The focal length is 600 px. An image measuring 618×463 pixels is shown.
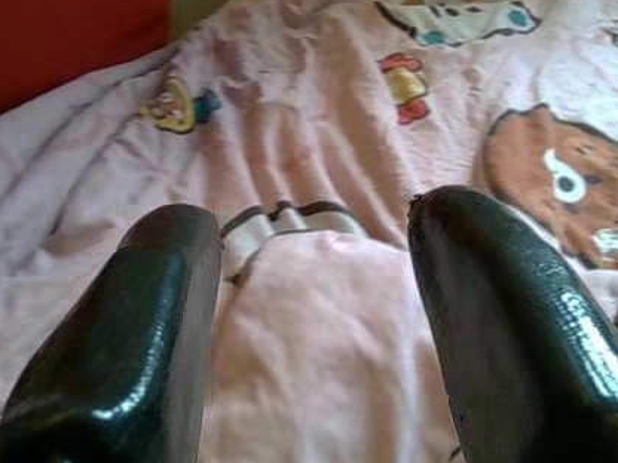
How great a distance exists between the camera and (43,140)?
0.510m

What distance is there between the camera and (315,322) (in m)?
0.331

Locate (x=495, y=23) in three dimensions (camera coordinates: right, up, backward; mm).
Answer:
(234, 263, -751)

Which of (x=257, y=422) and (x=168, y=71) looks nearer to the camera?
(x=257, y=422)

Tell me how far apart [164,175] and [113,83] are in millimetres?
152

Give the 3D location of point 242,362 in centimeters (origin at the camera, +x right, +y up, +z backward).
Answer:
(-3.7, -7.3, -32.3)

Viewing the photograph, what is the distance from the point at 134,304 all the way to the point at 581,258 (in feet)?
1.534

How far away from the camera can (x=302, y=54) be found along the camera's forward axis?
67.2 centimetres

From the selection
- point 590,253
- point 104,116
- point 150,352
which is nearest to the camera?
point 150,352

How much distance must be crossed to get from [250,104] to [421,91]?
0.605 feet

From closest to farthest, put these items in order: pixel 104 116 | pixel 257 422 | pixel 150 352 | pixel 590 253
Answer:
pixel 150 352 → pixel 257 422 → pixel 590 253 → pixel 104 116

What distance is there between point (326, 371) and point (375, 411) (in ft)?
0.109

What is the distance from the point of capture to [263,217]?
49.2 cm

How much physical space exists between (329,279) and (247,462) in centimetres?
11.4

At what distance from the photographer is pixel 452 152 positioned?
1.849 feet

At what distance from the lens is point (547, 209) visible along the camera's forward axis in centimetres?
50.0

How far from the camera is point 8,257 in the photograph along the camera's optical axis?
0.423 metres

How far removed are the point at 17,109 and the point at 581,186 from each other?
0.508 meters

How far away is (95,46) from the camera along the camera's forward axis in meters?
0.585

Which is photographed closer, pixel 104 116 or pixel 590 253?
pixel 590 253

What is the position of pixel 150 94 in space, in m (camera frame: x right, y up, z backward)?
(-0.161, 0.138, -0.598)

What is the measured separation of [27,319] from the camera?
38.9cm

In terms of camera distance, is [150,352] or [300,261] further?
[300,261]
